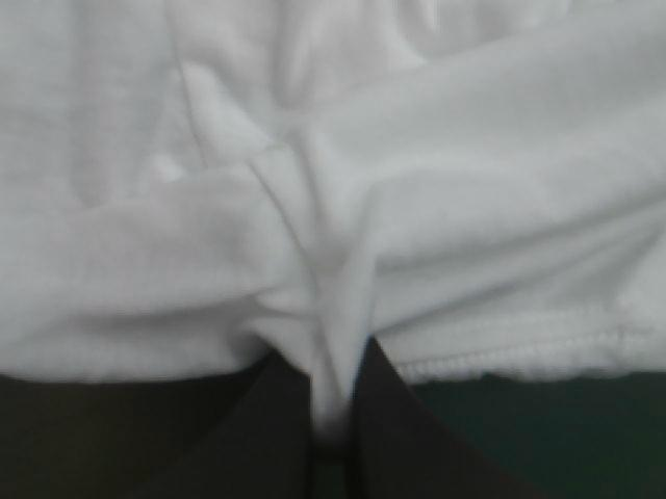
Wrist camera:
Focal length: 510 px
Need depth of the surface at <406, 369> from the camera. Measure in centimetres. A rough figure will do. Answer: Its depth is about 12 centimetres.
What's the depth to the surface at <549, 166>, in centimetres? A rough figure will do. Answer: The depth is 13 centimetres.
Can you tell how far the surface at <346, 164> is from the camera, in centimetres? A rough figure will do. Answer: Around 12 centimetres.
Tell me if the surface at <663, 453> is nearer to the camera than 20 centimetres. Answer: yes
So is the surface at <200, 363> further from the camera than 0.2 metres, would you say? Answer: no
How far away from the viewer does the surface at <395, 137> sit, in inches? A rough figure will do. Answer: Roughly 5 inches from the viewpoint.
